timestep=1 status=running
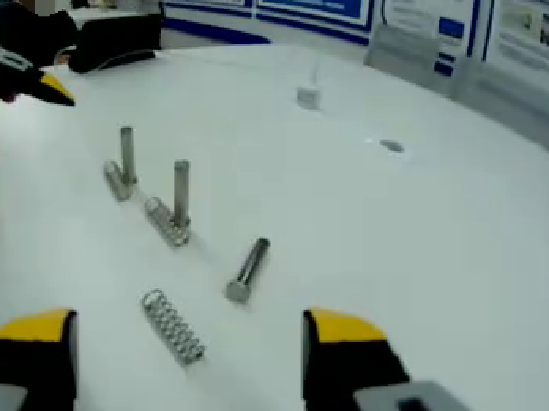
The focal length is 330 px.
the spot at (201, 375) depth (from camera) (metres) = 0.17
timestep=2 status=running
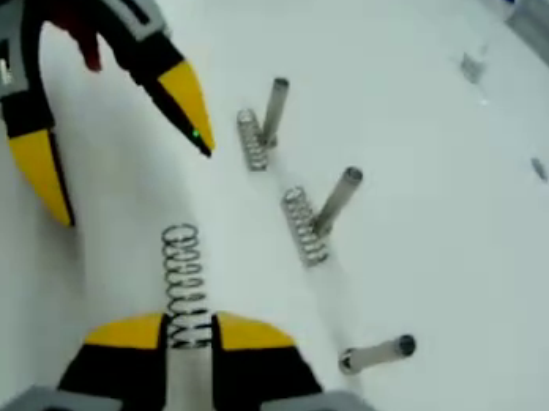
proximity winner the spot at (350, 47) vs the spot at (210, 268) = spot at (210, 268)
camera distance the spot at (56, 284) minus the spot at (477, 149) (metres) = -0.15
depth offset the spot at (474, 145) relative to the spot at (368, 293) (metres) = 0.11
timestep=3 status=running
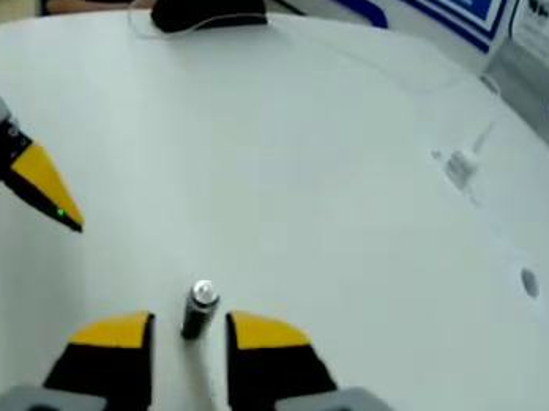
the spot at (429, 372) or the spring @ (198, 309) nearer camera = spring @ (198, 309)
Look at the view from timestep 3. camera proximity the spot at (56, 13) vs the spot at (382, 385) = spot at (382, 385)
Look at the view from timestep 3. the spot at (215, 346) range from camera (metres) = 0.19
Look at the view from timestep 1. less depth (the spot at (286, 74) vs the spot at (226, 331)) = spot at (226, 331)
